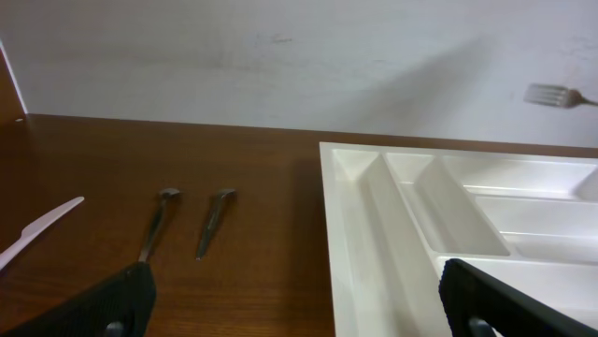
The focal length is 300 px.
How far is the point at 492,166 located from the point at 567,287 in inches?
8.44

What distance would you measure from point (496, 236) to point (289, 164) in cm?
30.3

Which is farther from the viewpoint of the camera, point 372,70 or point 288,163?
point 372,70

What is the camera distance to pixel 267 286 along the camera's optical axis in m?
0.29

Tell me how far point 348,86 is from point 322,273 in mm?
389

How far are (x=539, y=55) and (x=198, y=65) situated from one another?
0.64 meters

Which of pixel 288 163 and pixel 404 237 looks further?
pixel 288 163

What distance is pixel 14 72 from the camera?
0.57 metres

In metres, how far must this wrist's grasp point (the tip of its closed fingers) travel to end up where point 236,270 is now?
0.24

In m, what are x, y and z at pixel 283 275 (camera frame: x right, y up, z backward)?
(-0.017, -0.108, -0.308)

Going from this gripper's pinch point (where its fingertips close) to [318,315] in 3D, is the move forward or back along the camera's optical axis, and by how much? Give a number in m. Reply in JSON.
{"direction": "forward", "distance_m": 0.178}

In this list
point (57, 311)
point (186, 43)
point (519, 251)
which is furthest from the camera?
point (186, 43)

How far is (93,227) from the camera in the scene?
0.35 m

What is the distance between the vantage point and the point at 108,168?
0.46 m

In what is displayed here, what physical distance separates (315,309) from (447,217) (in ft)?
0.72

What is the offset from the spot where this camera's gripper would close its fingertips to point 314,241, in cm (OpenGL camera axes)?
(1.7, -5.0, -25.9)

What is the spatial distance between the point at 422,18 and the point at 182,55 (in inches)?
17.21

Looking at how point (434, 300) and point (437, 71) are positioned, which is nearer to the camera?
point (434, 300)

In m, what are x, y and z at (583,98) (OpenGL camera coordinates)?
(0.556, 0.139, -0.590)

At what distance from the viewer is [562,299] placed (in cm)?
28.4

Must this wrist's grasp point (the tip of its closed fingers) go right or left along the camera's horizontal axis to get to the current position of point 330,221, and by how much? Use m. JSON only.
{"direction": "right", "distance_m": 0.031}

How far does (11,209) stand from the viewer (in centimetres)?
36.6

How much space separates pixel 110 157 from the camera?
48.4 centimetres

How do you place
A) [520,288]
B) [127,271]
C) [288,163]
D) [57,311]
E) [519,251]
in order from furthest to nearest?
[288,163], [519,251], [520,288], [127,271], [57,311]

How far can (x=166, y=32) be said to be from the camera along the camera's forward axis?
539 millimetres

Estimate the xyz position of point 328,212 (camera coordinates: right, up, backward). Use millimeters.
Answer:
(29, -45, -320)

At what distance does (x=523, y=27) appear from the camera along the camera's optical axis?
0.53 m
